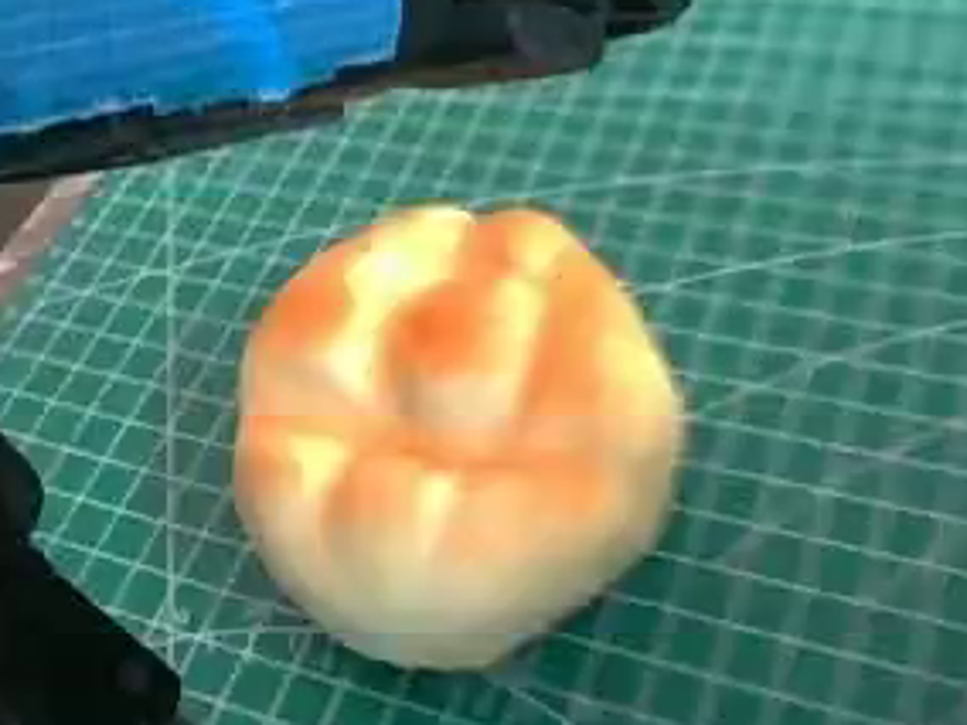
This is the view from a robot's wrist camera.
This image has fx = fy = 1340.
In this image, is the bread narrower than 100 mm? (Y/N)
Y.
